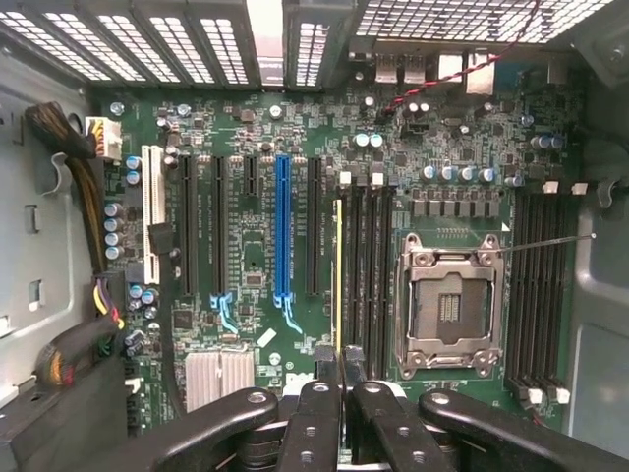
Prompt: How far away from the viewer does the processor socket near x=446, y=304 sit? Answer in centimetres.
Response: 27 cm.

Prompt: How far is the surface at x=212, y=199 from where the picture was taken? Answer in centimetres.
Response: 25 cm.

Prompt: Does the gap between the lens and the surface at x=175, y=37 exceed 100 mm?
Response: Yes.

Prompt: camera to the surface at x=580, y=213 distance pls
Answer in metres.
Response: 0.27 m.

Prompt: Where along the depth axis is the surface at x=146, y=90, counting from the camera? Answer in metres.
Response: 0.24 m.

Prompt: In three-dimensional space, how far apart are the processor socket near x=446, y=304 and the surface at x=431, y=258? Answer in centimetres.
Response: 3 cm.

